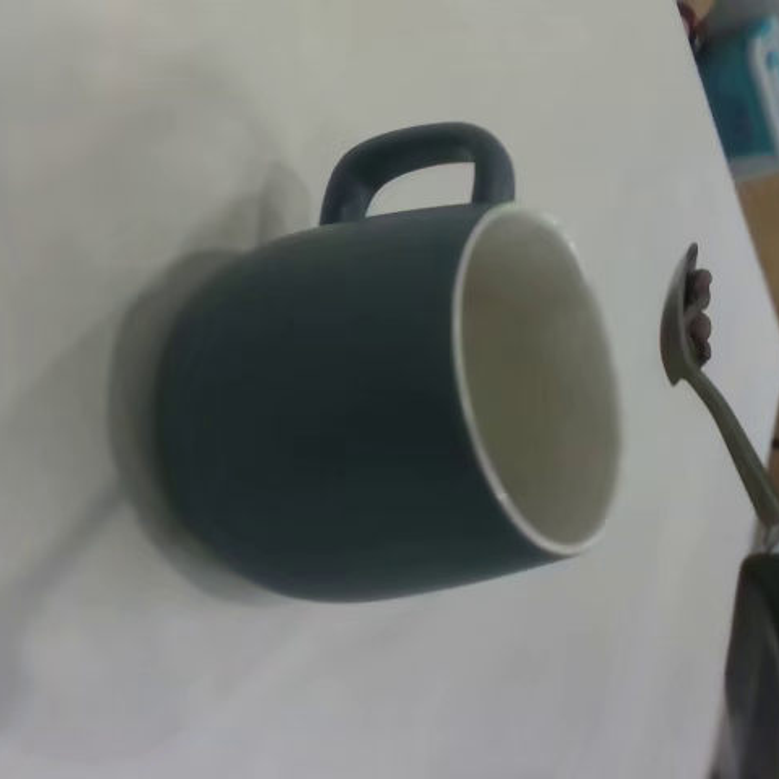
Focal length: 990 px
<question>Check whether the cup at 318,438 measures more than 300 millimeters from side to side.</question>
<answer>No.</answer>
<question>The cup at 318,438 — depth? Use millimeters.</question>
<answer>202</answer>
